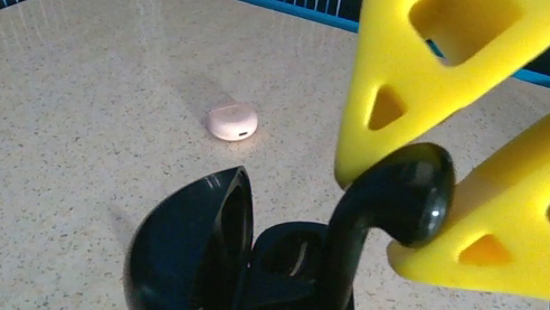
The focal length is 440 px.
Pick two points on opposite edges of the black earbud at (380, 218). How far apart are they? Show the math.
True span: about 2.6 cm
Opposite edges: (322, 267), (452, 161)
Span in pixels = sqrt((452 - 322)^2 + (267 - 161)^2) = 168 px
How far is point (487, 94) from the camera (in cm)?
53.6
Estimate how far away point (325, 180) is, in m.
0.39
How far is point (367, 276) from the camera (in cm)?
31.9
